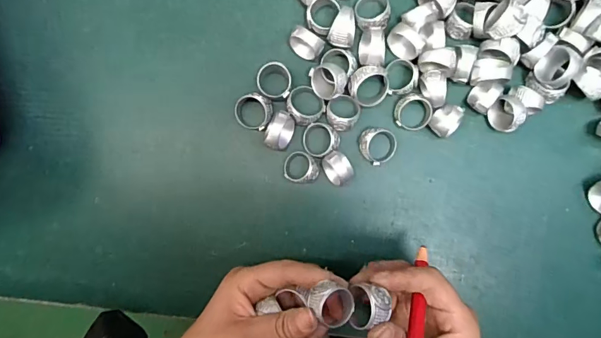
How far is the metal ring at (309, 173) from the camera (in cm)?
31.0
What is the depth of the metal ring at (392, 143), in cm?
30.9
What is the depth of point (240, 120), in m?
0.305
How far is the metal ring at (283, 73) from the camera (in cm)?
31.2
